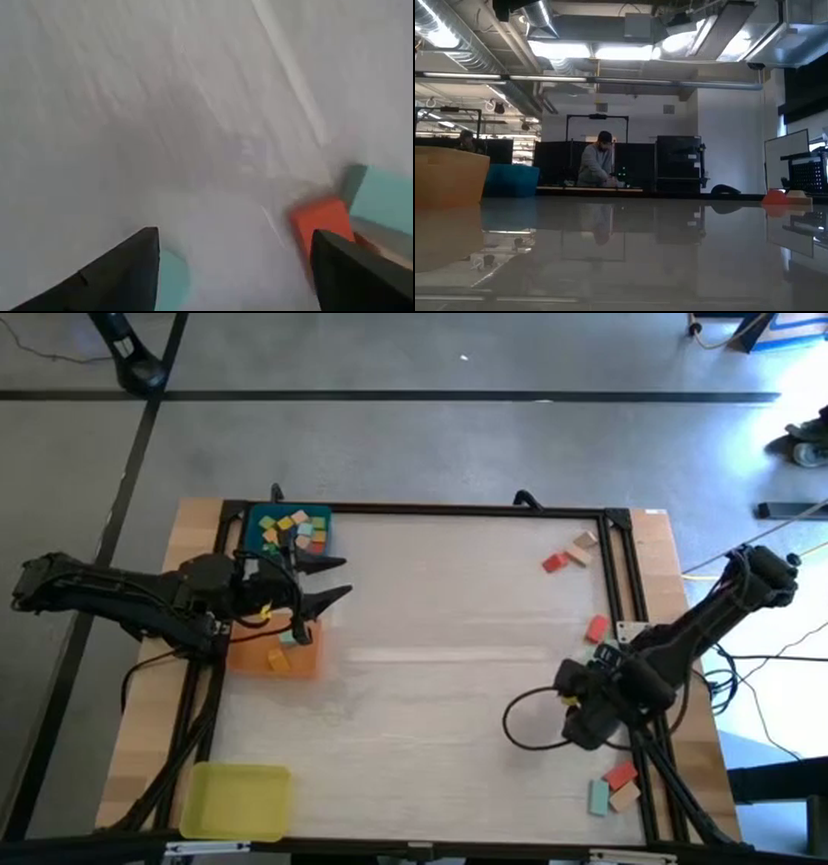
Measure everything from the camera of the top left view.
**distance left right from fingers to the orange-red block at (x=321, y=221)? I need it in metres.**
right: 0.058

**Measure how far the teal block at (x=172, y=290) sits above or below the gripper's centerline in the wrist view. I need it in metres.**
down: 0.086

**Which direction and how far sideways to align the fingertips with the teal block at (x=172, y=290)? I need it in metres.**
left: 0.030

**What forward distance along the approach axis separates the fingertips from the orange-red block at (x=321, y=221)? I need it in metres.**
0.095

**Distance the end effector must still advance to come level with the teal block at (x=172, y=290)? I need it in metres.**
0.091

